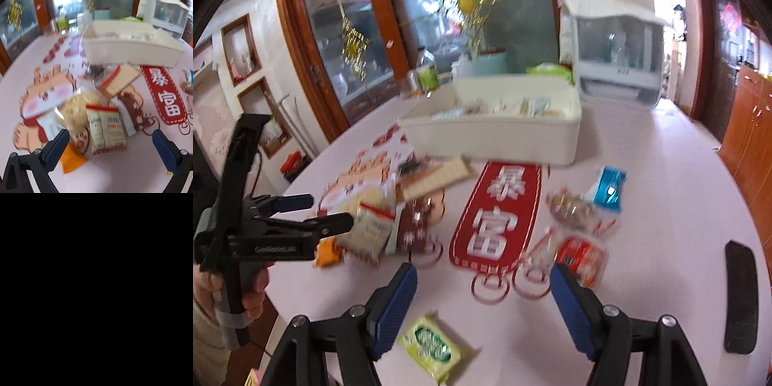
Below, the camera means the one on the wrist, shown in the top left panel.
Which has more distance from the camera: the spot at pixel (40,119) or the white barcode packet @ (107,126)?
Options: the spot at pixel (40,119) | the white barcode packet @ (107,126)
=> the spot at pixel (40,119)
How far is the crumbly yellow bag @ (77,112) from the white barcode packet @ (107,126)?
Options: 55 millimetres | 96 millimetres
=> 55 millimetres
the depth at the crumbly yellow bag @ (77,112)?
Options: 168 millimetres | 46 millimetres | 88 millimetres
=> 168 millimetres
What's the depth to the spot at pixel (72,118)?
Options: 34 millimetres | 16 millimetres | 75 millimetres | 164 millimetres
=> 164 millimetres
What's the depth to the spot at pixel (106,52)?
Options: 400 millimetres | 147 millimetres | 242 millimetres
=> 242 millimetres
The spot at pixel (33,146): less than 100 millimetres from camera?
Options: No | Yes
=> No
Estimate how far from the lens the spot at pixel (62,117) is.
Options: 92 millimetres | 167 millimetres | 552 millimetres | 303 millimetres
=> 167 millimetres
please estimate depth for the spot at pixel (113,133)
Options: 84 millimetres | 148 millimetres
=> 148 millimetres
